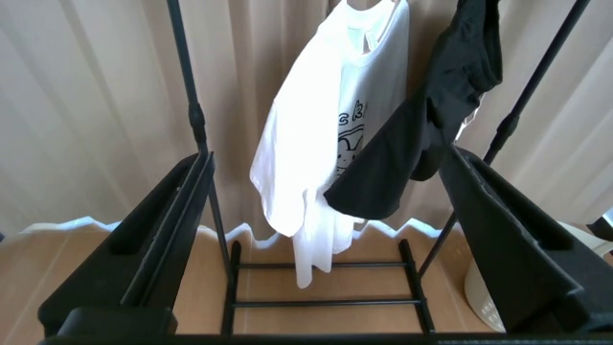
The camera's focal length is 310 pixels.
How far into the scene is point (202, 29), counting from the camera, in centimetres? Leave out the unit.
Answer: 78
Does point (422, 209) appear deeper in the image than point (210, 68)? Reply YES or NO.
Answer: YES.
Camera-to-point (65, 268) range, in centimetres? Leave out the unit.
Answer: 129
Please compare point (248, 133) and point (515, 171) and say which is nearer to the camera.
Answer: point (248, 133)
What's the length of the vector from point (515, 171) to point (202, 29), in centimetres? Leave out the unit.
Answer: 122
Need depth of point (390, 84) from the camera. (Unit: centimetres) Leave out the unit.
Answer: 71
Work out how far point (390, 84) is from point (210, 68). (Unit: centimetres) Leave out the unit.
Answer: 49
